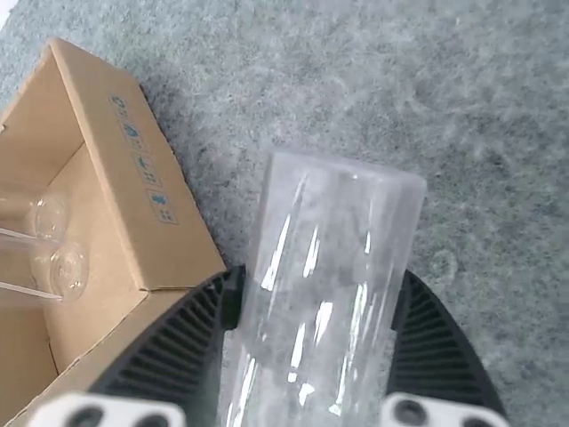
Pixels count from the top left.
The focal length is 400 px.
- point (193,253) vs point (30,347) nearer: Point (193,253).
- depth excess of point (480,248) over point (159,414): 0.071 meters.
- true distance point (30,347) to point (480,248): 0.266 meters.
